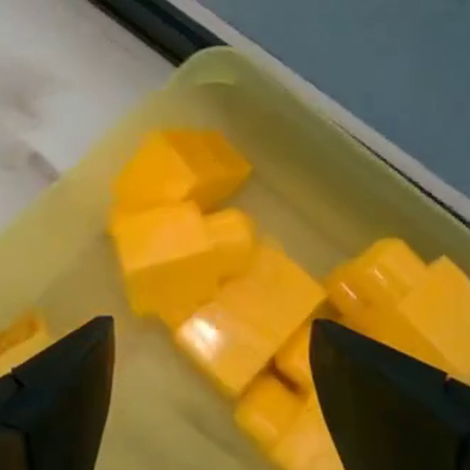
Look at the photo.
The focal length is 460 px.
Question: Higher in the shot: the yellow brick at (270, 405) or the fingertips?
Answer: The fingertips.

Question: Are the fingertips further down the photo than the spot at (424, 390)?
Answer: No.

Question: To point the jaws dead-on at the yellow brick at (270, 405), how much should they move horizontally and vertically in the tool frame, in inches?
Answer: Right by 1.3 inches, then down by 2.9 inches.

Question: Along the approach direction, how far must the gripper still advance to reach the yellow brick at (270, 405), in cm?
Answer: 6.9 centimetres.

